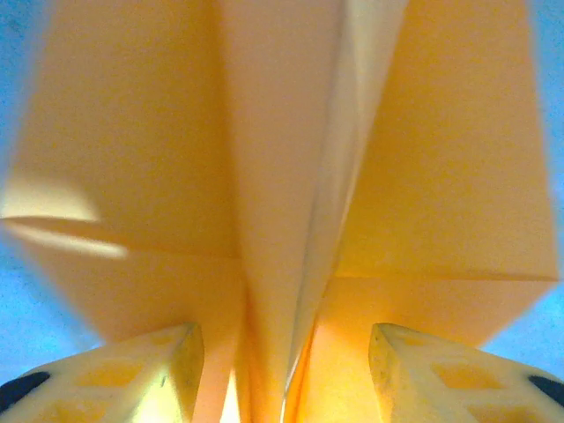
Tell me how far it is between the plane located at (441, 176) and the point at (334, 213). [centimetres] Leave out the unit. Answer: 3.3
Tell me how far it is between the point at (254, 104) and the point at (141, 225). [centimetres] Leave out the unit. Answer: 4.7
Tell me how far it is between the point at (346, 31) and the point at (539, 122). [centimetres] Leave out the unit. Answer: 6.1
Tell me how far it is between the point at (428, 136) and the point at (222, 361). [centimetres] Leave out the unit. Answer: 9.2
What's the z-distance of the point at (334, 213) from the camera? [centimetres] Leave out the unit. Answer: 10.0
